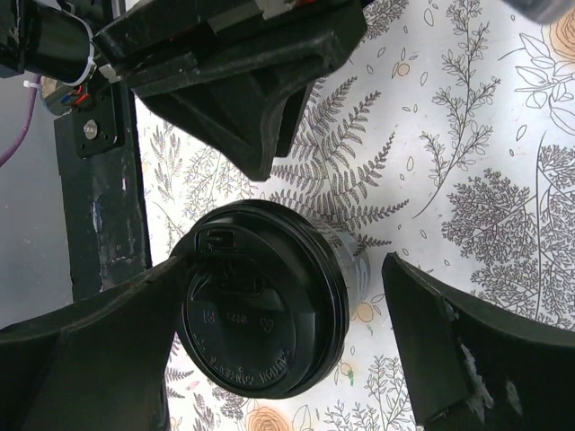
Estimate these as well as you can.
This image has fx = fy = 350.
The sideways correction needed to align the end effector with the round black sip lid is 0.8 cm to the left.
